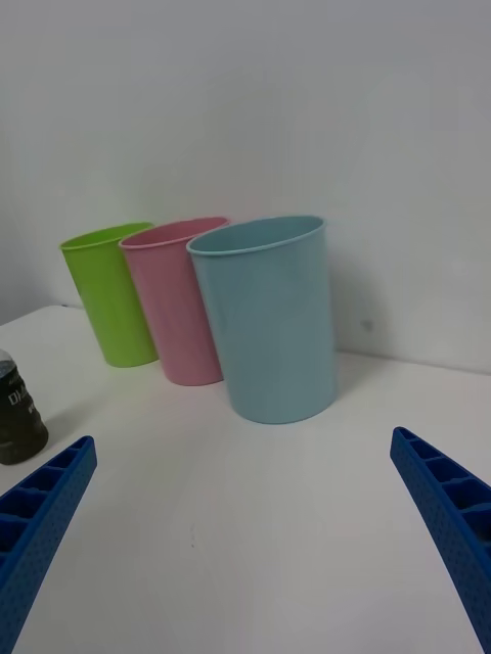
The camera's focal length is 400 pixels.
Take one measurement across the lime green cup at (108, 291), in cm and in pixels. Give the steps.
Actual span ≈ 25.6 cm
Edge pixels: (106, 229), (111, 365)
Span in pixels = √((111 − 106)² + (365 − 229)²) = 136 px
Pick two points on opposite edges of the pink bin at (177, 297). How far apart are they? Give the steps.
Actual span ≈ 25.2 cm
Edge pixels: (167, 378), (174, 223)
Span in pixels = √((174 − 167)² + (378 − 223)²) = 155 px
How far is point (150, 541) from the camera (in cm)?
37.6
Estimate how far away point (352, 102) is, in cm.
46.2
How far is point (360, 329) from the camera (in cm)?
59.3
